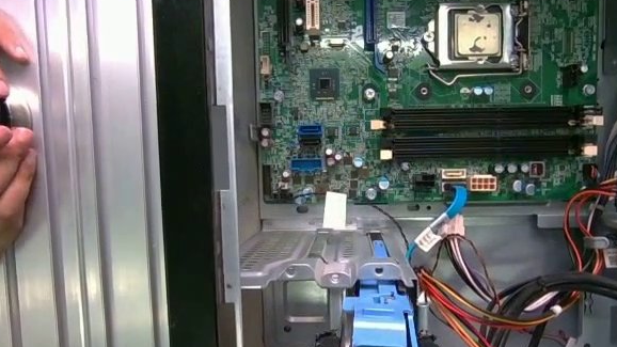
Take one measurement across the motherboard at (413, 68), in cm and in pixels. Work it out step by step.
Real size ≈ 24.4 cm
Edge pixels: (258, 68), (597, 68)
Apparent size = 597 - 258 = 339 px
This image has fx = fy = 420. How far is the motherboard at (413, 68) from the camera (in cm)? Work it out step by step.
Depth = focal length · real size / apparent size = 420 · 24.4 / 339 = 30.2 cm
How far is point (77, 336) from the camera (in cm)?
34.3
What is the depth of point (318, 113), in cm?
30.8
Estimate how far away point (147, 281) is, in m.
0.34
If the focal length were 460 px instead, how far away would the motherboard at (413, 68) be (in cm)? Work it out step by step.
Depth = focal length · real size / apparent size = 460 · 24.4 / 339 = 33.1 cm
